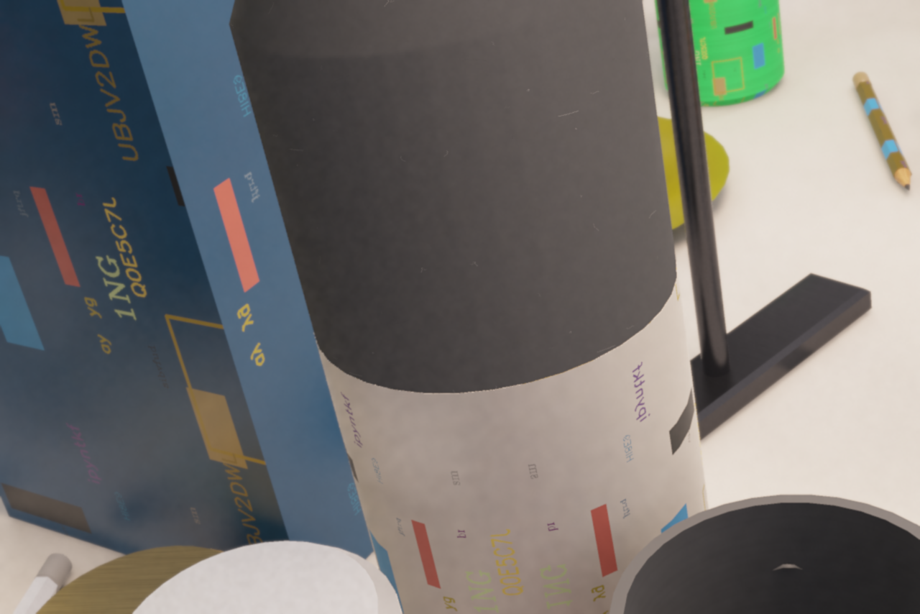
The range from the camera to the pencil at x=882, y=129 is 72.2 centimetres.
In the real scene, the pencil at x=882, y=129 and the surface at x=532, y=128 are separated by 48.4 centimetres, point to point.
From where the picture was taken, the surface at x=652, y=48 is about 90.2 centimetres away.
The surface at x=85, y=598 sits 47.1 centimetres from the camera.
Measured from the camera, the surface at x=803, y=281 is 60.3 centimetres away.
The distance of the surface at x=803, y=281 from the surface at x=652, y=48 is about 33.5 centimetres.
The surface at x=433, y=356 has a depth from the camera of 30.8 centimetres.
